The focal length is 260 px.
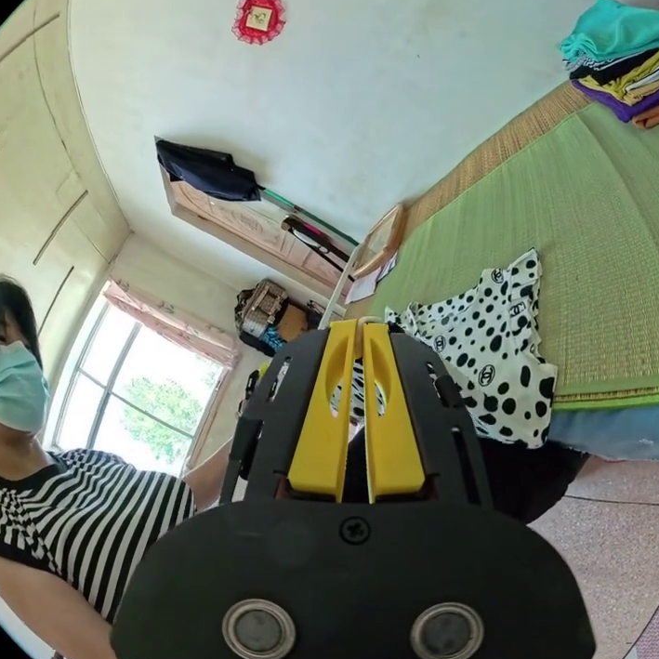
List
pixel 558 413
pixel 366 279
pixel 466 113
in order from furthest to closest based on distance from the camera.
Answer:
pixel 366 279, pixel 466 113, pixel 558 413

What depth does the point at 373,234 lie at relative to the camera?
1517mm

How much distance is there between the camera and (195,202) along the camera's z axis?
7.074ft

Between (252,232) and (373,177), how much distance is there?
1.439 m

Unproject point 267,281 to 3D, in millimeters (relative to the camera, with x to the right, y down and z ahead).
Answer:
(-704, -535, 2865)

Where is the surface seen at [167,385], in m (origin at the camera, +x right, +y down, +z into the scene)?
(-2.252, 0.761, 3.218)

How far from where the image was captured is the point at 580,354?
0.261 metres

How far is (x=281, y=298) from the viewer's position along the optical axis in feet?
9.370

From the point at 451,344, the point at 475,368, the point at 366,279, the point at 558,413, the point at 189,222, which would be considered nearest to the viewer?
the point at 558,413

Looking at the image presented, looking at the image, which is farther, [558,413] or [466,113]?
[466,113]

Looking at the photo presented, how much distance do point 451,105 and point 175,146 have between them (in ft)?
5.844

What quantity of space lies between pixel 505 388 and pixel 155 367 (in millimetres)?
3964

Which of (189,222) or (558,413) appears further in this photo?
(189,222)

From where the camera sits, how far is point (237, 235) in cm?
251.7

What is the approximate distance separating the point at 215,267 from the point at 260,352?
126.5 cm

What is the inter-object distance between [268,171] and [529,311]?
5.400 ft

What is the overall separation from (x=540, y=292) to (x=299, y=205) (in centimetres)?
162.5

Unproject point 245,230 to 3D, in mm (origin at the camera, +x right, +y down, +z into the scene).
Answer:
(-802, -924, 2302)

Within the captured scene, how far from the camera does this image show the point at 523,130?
57.3 cm

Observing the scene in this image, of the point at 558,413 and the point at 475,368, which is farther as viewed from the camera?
the point at 475,368

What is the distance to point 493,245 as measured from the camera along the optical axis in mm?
566

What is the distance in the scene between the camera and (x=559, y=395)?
0.893ft

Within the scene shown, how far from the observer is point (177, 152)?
141.7cm
